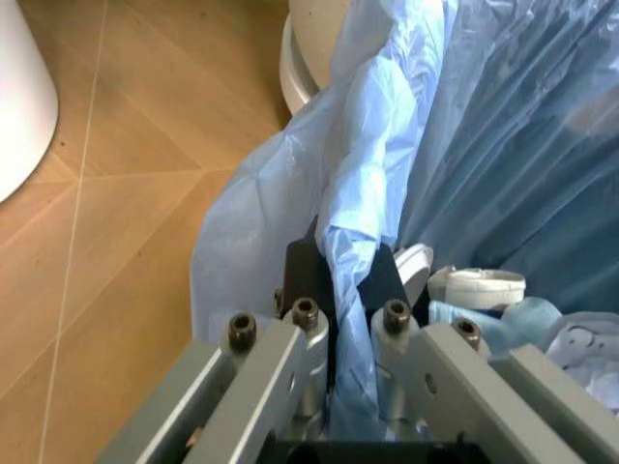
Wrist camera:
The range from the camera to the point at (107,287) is 44 centimeters.
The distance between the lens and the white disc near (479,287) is 22 centimeters.
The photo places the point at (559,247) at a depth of 21 centimeters.
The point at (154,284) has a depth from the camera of 45 centimeters.
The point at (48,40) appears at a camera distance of 60 centimeters.
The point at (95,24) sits 64 centimeters from the camera.
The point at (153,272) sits 46 centimeters from the camera.
